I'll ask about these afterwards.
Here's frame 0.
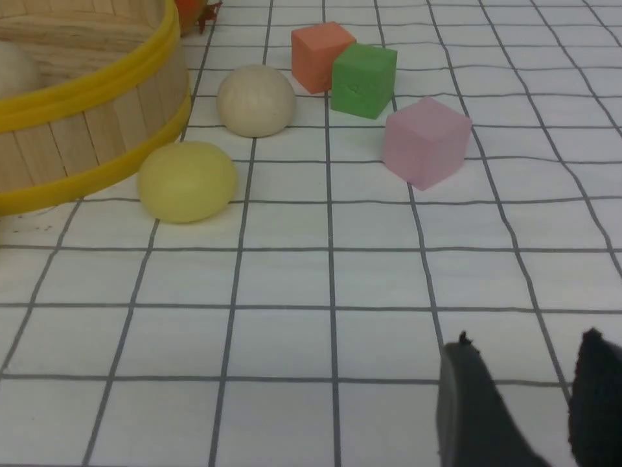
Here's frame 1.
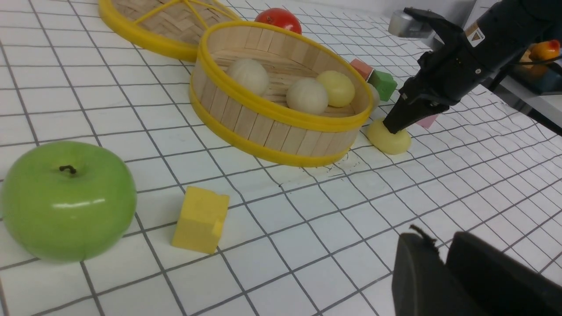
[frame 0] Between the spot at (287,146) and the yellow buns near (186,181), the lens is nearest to the yellow buns near (186,181).
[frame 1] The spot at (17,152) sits 32 cm from the camera.
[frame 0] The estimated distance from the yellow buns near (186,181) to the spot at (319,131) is 12 cm.
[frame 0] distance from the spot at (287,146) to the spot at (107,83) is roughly 12 cm
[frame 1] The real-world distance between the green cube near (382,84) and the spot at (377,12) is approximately 53 cm.
